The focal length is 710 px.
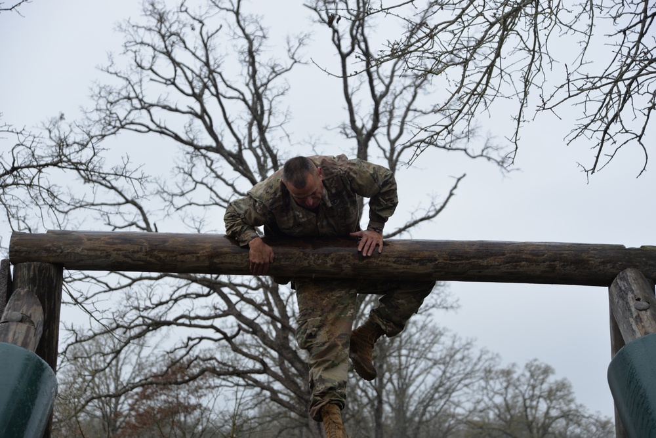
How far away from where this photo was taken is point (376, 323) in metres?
4.63

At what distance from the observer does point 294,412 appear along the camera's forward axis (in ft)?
49.5

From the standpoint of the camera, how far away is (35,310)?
4.15 m

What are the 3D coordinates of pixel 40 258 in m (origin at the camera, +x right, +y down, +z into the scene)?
(-1.74, 0.24, 4.30)

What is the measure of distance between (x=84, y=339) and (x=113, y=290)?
115cm

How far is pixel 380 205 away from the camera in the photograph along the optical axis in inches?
177

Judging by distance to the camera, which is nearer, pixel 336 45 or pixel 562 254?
pixel 562 254

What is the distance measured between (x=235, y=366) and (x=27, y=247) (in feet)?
39.4

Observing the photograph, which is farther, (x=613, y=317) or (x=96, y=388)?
(x=96, y=388)

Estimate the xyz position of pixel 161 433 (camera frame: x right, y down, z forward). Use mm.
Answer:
(-1381, 1778, 5902)

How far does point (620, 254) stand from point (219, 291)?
1213 cm

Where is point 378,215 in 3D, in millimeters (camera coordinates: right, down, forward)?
(321, -23, 4492)

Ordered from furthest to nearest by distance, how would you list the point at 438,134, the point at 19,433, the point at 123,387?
the point at 123,387, the point at 438,134, the point at 19,433

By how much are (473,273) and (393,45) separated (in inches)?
88.4

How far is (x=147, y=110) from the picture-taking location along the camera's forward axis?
16766 mm

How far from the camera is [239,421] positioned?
34.0 ft

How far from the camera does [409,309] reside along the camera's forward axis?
15.1 ft

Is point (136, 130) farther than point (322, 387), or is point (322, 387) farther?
point (136, 130)

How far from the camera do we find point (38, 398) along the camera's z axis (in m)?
3.58

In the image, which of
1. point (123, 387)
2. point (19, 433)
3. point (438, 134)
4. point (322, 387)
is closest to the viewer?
point (19, 433)

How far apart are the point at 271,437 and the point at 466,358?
33.4ft

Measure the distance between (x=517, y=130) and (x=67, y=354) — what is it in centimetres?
1185

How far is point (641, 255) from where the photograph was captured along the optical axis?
446cm
